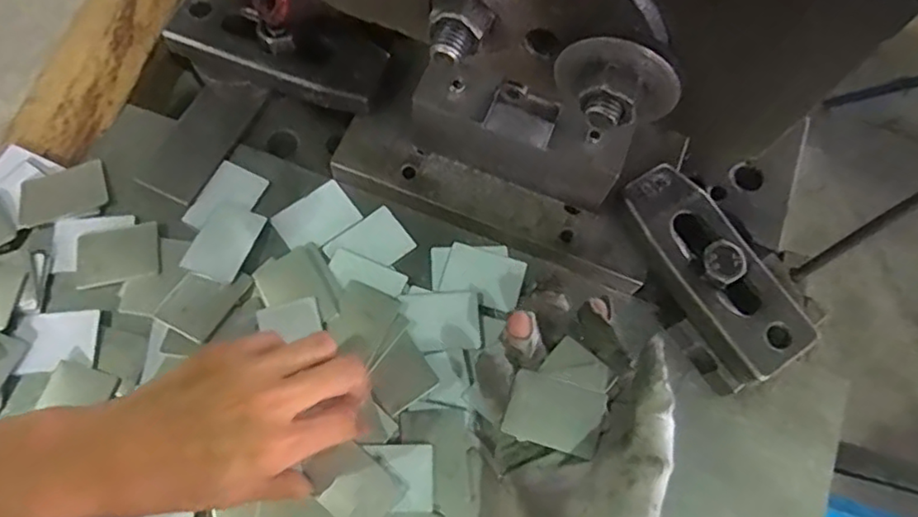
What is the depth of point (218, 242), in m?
0.376
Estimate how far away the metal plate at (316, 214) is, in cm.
38.8
